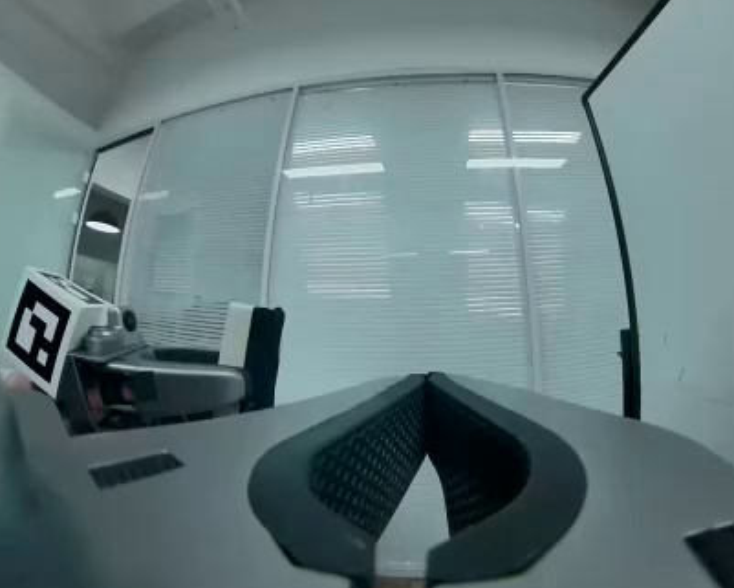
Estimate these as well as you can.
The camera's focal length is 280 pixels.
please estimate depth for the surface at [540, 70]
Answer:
882 millimetres
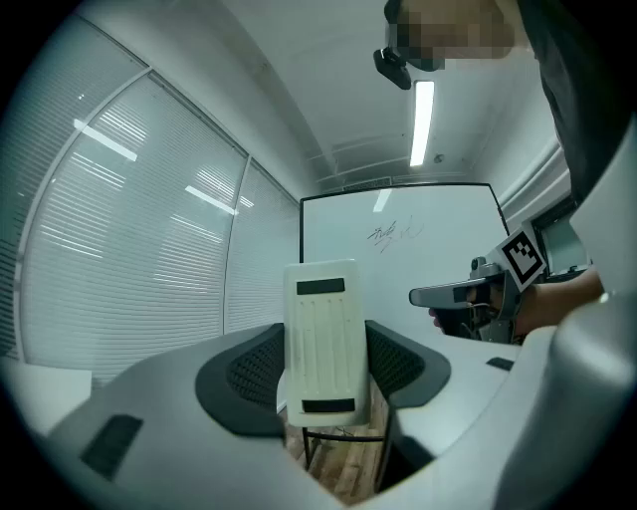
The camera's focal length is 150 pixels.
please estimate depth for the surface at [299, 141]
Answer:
1942 millimetres
